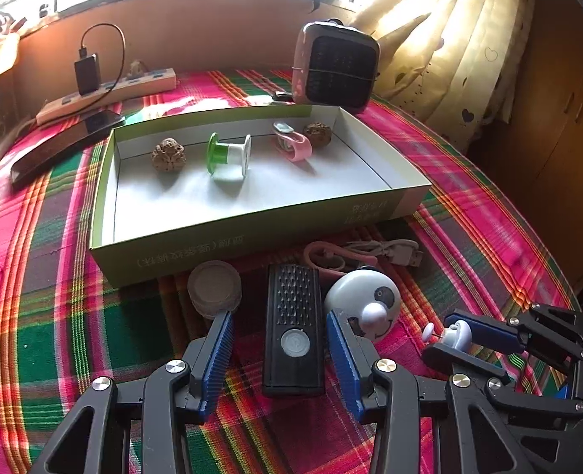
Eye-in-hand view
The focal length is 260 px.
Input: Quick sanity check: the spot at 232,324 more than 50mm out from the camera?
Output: Yes
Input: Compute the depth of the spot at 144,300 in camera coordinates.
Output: Approximately 13cm.
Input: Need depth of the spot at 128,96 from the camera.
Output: Roughly 31cm from the viewpoint.
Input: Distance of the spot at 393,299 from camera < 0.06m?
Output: No
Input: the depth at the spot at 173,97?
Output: Roughly 32cm.
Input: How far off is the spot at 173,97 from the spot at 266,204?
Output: Around 28cm, point to point.
